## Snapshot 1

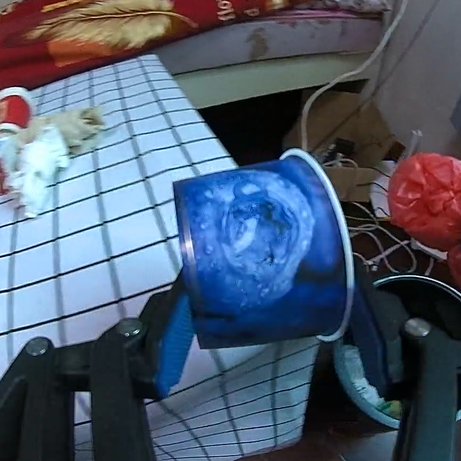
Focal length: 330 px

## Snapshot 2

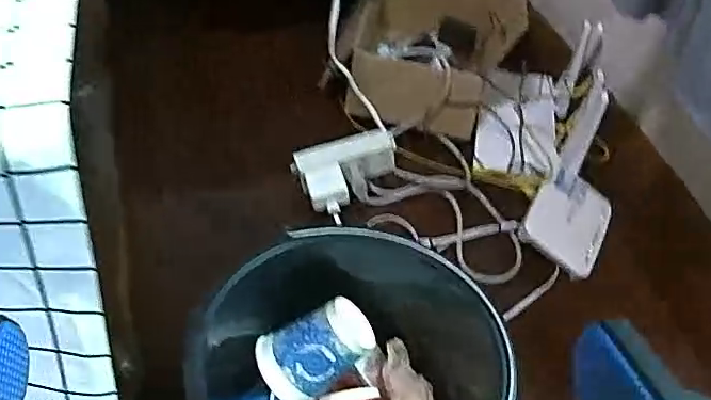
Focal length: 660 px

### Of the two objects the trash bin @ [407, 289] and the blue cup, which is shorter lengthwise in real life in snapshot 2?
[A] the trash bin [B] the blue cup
B

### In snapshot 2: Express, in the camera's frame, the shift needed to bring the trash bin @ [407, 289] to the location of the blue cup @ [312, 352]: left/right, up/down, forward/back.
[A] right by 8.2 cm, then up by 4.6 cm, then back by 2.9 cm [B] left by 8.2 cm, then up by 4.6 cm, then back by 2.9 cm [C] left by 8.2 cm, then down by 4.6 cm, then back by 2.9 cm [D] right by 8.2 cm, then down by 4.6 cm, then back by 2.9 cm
C

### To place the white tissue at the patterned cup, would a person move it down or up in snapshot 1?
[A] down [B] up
A

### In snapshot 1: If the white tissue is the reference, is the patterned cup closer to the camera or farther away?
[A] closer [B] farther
A

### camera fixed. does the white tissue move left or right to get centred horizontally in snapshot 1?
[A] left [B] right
B

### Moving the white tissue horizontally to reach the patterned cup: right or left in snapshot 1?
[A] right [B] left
A

